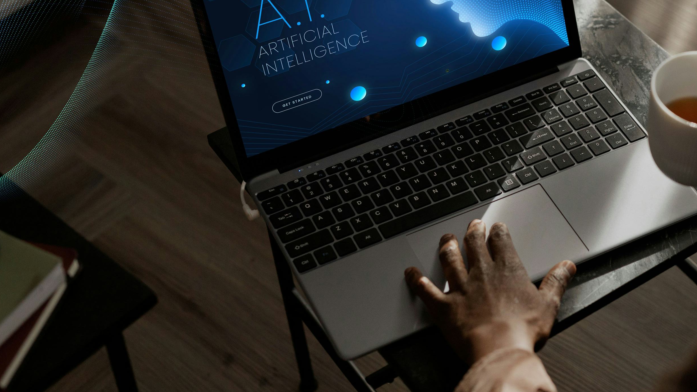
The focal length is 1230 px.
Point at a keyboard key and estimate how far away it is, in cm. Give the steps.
Pixel: (428, 214)
Edge pixels: (380, 231), (475, 196)
Apparent span = sqrt((475 - 380)^2 + (231 - 196)^2) = 101 px
Actual span ≈ 9.1 cm
Distance from the camera = focal length * actual span / apparent span = 1230 * 9.1 / 101 = 110.8 cm
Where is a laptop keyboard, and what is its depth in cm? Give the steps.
Pixel: (445, 170)
Edge pixels: (276, 232), (618, 105)
Apparent span = sqrt((618 - 276)^2 + (232 - 105)^2) = 365 px
Actual span ≈ 33.9 cm
Distance from the camera = focal length * actual span / apparent span = 1230 * 33.9 / 365 = 114.2 cm
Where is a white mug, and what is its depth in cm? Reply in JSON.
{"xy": [693, 138], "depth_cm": 99.8}
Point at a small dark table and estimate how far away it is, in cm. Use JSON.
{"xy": [594, 274], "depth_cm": 108.5}
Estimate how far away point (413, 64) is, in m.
1.167
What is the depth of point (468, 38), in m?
1.178
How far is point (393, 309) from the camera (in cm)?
104.5
